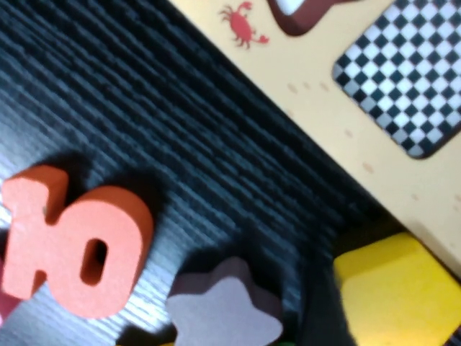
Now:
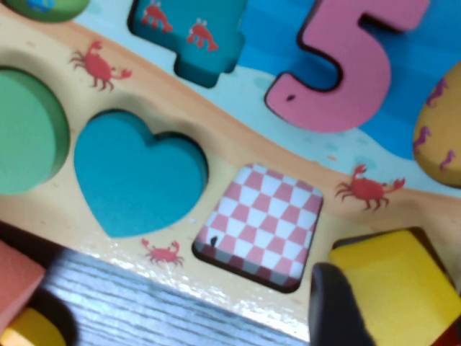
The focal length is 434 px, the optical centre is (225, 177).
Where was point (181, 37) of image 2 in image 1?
out of view
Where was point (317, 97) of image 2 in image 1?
out of view
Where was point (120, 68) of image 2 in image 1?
out of view
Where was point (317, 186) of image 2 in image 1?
out of view
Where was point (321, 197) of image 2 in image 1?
out of view
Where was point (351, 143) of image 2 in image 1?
out of view
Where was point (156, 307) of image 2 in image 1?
out of view
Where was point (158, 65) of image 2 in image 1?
out of view
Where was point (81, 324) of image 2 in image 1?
out of view
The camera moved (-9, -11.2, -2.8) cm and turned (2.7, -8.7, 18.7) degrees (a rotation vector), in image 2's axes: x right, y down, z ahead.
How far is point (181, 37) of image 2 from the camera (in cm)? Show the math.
Match in image 1: out of view, so can't triangulate
Depth by eye ≈ 9.2 cm
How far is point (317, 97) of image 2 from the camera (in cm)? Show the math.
Match in image 1: out of view, so can't triangulate
Depth by eye ≈ 8.6 cm
